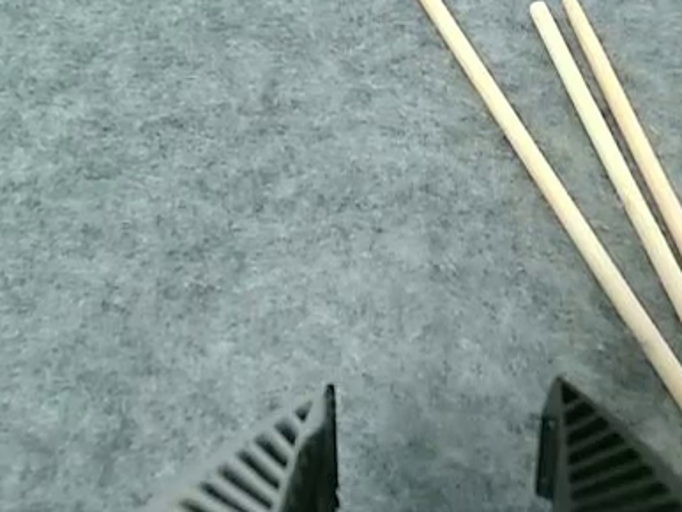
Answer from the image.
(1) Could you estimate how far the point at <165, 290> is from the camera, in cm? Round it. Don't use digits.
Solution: twenty centimetres
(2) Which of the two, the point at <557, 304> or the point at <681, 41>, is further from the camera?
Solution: the point at <681, 41>
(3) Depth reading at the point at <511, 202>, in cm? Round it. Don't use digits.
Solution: twenty-two centimetres
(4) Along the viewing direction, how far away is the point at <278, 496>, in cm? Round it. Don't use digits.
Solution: ten centimetres
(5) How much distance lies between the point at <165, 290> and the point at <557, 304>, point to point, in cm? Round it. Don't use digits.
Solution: ten centimetres
